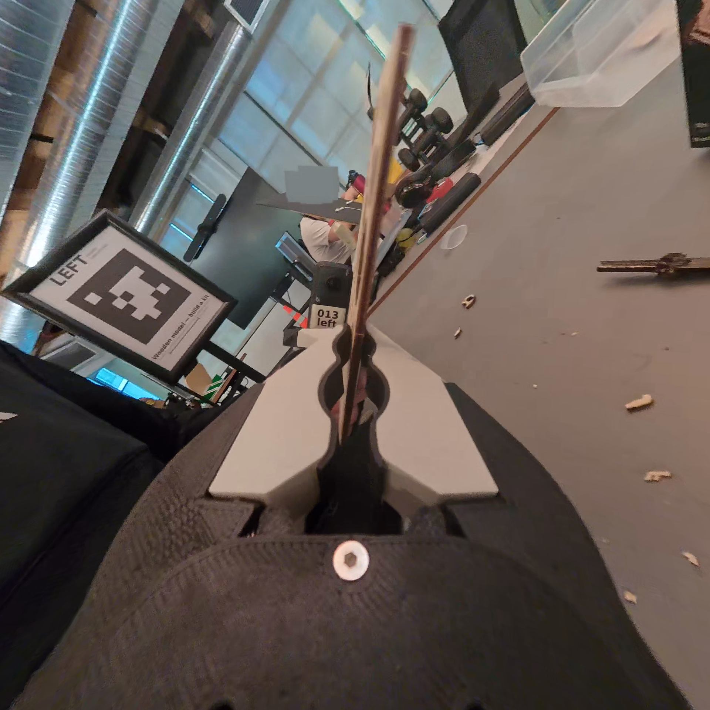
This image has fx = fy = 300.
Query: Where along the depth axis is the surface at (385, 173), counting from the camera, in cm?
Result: 8.6
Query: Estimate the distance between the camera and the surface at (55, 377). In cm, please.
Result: 32.8
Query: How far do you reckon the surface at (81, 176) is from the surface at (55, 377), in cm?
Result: 353.1
